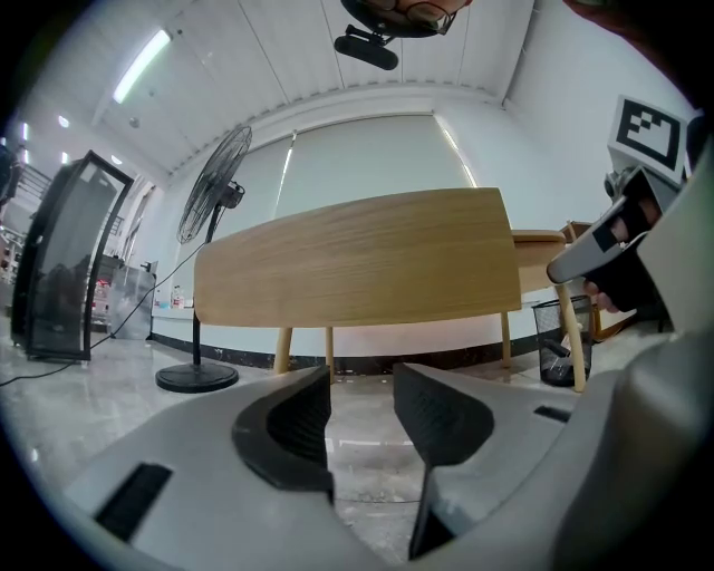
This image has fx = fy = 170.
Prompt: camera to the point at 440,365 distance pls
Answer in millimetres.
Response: 735

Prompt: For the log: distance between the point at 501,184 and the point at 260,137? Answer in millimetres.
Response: 2675

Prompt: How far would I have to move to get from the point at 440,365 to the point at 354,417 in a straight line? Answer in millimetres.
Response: 529

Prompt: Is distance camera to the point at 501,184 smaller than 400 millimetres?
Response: No

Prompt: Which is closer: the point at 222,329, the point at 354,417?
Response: point at 354,417

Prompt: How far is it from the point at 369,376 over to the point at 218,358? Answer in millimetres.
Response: 1076

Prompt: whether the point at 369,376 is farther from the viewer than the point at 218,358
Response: No

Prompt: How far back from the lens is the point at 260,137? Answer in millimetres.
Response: 1583

